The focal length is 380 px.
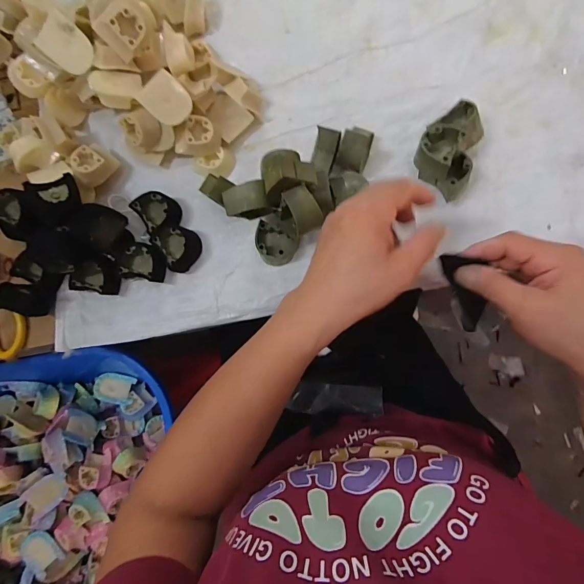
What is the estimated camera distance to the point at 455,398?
0.480 meters

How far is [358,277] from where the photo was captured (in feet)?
0.852

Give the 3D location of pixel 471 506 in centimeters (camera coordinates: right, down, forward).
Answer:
(10.3, 12.3, 21.6)

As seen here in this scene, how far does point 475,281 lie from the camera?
0.981 ft

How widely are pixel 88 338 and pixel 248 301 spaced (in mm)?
200

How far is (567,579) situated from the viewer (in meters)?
0.185

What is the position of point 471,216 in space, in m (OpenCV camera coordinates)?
(0.189, -0.080, 0.397)

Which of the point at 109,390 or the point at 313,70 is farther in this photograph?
the point at 109,390

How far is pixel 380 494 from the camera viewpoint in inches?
9.16

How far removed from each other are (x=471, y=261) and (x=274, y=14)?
1.218ft

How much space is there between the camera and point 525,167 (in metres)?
0.395

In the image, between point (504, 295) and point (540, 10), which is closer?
point (504, 295)

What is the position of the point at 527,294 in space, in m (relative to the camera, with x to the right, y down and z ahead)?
(0.172, 0.002, 0.275)

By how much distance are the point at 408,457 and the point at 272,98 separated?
400mm

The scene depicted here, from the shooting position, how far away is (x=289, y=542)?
0.211 m

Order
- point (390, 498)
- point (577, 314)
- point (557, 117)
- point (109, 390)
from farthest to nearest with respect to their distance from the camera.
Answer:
point (109, 390) → point (557, 117) → point (577, 314) → point (390, 498)

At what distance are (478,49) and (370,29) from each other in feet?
0.396

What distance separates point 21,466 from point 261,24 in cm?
68.8

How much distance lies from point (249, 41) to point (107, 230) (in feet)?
0.911

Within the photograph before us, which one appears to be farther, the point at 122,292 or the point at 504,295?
the point at 122,292

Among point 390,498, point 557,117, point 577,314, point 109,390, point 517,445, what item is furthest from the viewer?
point 517,445

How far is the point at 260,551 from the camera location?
0.208 m

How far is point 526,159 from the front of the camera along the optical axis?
1.297 feet
